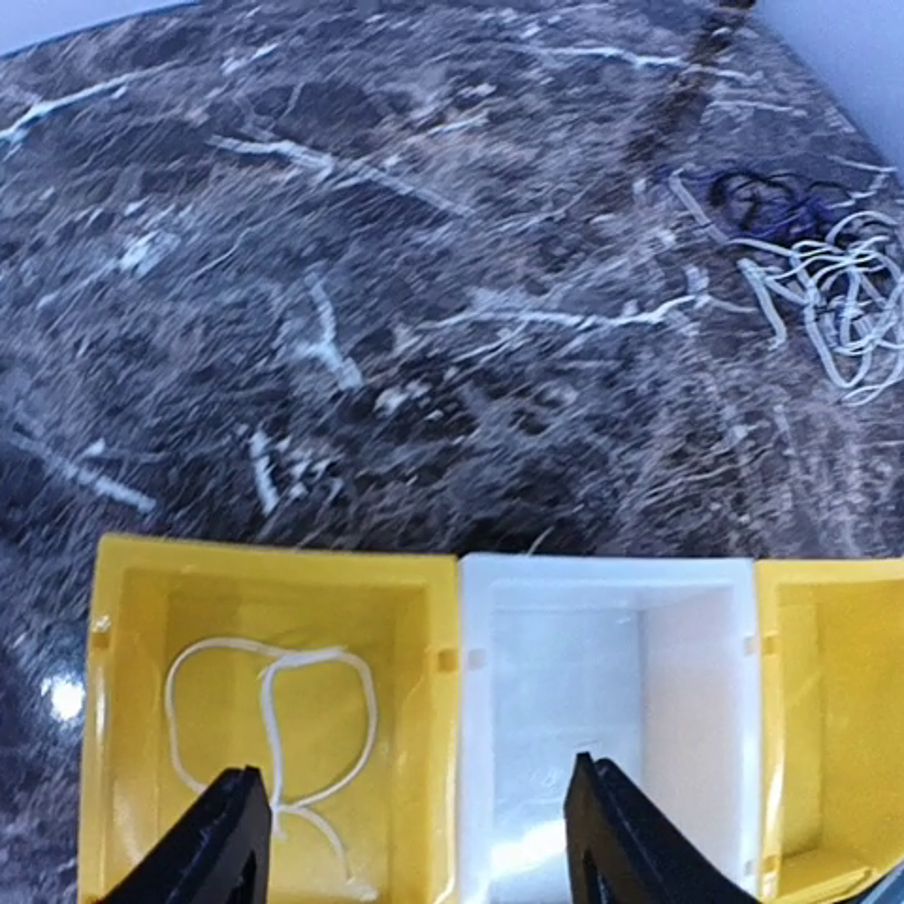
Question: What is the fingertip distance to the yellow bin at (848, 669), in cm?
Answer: From the end effector fingertips to the yellow bin at (848, 669) it is 30.4 cm.

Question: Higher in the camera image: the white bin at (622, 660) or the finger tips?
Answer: The white bin at (622, 660) is higher in the camera image.

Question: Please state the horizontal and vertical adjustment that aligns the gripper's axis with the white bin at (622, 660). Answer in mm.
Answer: In the tool frame, pointing the fingers straight at the white bin at (622, 660) calls for a shift of 100 mm to the right and 117 mm down.

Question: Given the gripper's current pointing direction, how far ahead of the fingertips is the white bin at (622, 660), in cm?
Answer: The approach-axis offset between the TCP and the white bin at (622, 660) is 15.8 cm.

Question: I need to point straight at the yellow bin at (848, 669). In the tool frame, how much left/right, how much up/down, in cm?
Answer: To center the yellow bin at (848, 669) on the tool axis, the gripper moves 23.4 cm to the right and 13.0 cm down.

